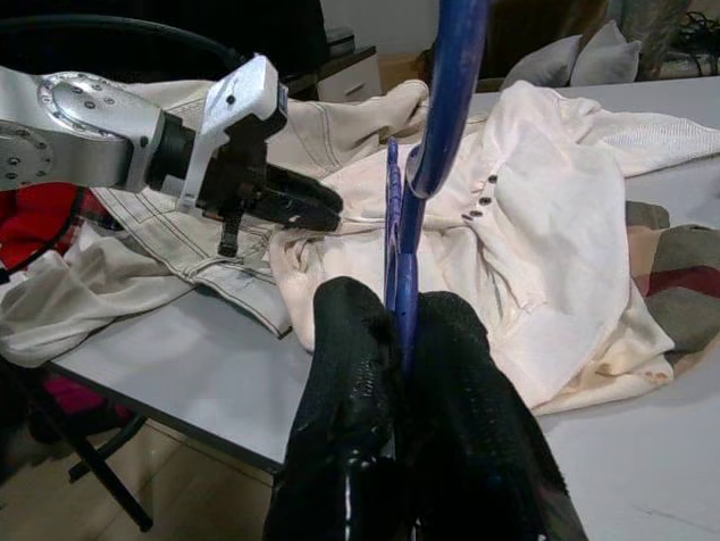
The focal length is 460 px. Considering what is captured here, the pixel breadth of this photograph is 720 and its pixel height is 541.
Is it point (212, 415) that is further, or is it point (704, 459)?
point (212, 415)

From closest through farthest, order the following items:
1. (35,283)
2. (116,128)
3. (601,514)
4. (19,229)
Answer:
1. (601,514)
2. (116,128)
3. (35,283)
4. (19,229)

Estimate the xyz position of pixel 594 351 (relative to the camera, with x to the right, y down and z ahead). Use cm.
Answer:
(12.7, 4.4, 24.5)

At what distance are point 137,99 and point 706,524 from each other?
14.21 inches

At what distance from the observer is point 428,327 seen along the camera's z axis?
80 millimetres

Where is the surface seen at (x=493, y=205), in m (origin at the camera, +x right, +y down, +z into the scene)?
(0.114, -0.055, 0.387)

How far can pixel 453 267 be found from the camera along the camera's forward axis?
325mm

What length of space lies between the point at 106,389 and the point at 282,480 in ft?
1.039

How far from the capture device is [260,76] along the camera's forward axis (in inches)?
9.92

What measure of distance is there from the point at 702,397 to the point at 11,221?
0.627 metres

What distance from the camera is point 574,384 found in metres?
0.241

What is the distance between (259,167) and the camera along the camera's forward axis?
0.944ft

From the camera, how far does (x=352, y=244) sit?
353 millimetres

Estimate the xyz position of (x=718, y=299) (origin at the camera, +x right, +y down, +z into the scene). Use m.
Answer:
(0.177, 0.014, 0.223)

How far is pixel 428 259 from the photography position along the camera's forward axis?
32.7 centimetres

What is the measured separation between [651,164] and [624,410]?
0.295m

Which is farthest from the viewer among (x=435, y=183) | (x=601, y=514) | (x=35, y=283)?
(x=35, y=283)

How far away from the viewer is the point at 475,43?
54 mm

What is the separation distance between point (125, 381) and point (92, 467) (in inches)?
26.51

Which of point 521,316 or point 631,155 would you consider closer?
point 521,316

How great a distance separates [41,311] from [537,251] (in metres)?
0.397

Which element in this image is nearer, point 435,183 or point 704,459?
point 435,183

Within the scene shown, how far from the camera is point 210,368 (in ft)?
1.023
